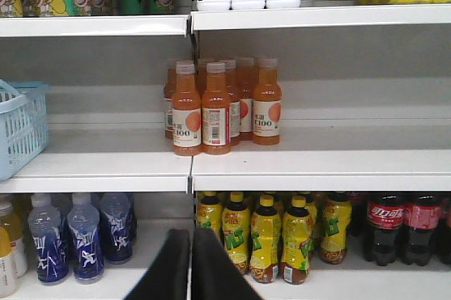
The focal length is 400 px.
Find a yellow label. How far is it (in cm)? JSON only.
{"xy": [336, 211], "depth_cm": 93.6}
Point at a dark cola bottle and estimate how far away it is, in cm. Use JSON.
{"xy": [385, 210], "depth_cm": 92.6}
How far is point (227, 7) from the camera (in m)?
0.763
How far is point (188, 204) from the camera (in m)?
1.206
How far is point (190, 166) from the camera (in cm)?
82.6
